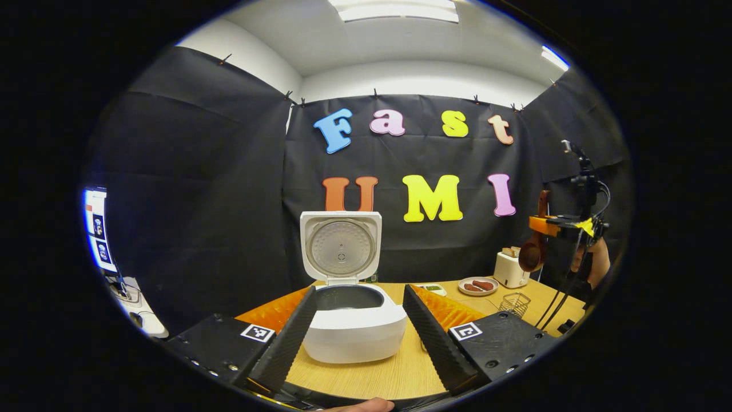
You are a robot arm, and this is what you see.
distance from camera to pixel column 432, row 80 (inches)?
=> Pixel column 432, row 80 has a depth from the camera of 52.4 in.
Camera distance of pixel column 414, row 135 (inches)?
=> In this image, the depth of pixel column 414, row 135 is roughly 40.1 in.
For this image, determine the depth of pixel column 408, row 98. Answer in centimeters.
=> Pixel column 408, row 98 appears at a camera distance of 102.5 cm.
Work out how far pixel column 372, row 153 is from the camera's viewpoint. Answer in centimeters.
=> Relative to the camera, pixel column 372, row 153 sits at a depth of 104.4 cm.
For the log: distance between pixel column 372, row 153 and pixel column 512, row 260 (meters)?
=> Pixel column 512, row 260 lies at a distance from pixel column 372, row 153 of about 0.984 m.
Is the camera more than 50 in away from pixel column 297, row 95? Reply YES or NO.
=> YES
